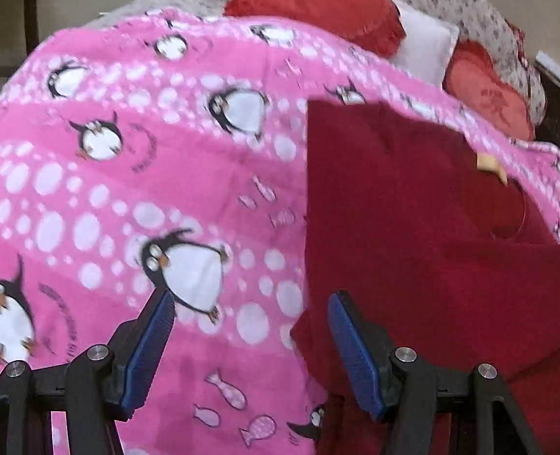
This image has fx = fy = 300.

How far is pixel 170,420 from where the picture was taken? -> Seen from the camera, pixel 170,420 lies at a depth of 117 millimeters.
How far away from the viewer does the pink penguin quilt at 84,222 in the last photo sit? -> The distance from the camera to the pink penguin quilt at 84,222 in the last photo is 148 millimeters.
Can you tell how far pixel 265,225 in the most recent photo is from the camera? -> Along the camera's viewing axis, pixel 265,225 in the most recent photo is 200 millimeters out.
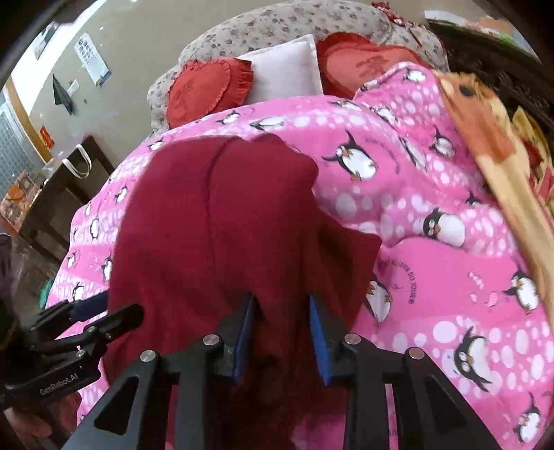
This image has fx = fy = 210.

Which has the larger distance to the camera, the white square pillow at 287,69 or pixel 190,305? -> In this photo, of the white square pillow at 287,69 and pixel 190,305, the more distant one is the white square pillow at 287,69.
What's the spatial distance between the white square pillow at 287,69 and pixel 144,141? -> A string stretched from the white square pillow at 287,69 to pixel 144,141 would measure 768 millimeters.
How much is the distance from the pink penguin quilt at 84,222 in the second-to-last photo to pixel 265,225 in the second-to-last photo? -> A straight line from the pink penguin quilt at 84,222 in the second-to-last photo to pixel 265,225 in the second-to-last photo would be 116 millimeters long.
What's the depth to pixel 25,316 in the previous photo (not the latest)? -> The distance between the lens and pixel 25,316 in the previous photo (not the latest) is 110 millimeters.
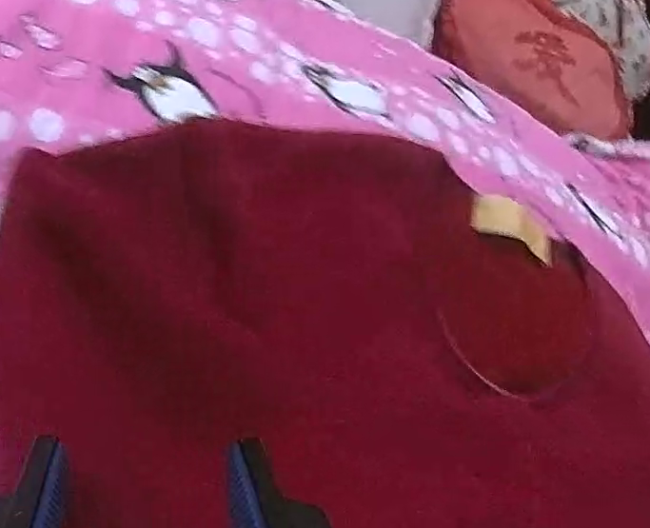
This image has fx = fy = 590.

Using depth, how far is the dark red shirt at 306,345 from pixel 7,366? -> The actual distance between the dark red shirt at 306,345 and pixel 7,366 is close to 105 millimeters.
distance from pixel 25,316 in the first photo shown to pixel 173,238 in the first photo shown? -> The vector from pixel 25,316 in the first photo shown to pixel 173,238 in the first photo shown has a length of 101 millimeters.
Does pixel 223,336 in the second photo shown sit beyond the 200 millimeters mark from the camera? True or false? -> false
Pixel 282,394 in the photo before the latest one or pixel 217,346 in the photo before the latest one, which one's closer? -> Pixel 217,346 in the photo before the latest one and pixel 282,394 in the photo before the latest one differ in depth, and the closer of them is pixel 217,346 in the photo before the latest one.
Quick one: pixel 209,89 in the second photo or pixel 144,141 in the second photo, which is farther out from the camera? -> Between pixel 144,141 in the second photo and pixel 209,89 in the second photo, the object deeper in the scene is pixel 144,141 in the second photo.
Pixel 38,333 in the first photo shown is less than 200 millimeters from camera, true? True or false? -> true
